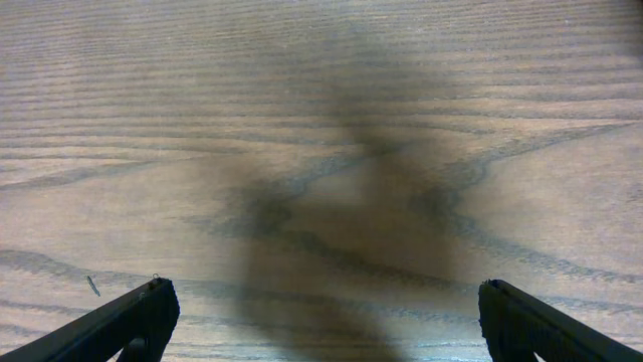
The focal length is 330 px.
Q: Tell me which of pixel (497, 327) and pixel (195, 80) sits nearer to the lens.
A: Pixel (497, 327).
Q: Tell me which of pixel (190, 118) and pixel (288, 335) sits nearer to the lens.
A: Pixel (288, 335).
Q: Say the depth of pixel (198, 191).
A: Close to 18.2 cm.
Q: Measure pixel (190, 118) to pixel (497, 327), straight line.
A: ~18.3 cm
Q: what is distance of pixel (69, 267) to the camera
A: The camera is 18.3 cm from pixel (69, 267).
